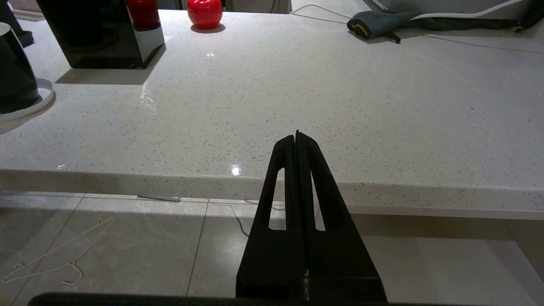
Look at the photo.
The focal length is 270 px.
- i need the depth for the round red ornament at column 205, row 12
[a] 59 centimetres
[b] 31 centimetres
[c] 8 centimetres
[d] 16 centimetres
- a
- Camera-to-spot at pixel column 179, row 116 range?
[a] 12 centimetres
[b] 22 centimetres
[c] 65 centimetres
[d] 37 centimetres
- d
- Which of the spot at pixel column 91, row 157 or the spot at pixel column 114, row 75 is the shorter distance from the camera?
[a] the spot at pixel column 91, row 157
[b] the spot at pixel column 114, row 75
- a
